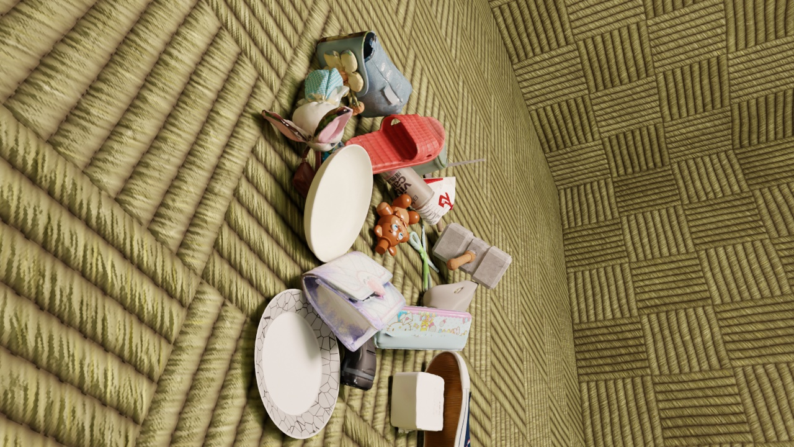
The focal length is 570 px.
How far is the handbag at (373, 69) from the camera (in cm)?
102.7
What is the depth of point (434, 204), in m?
1.215
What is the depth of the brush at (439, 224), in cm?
138.6
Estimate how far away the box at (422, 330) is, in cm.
99.1
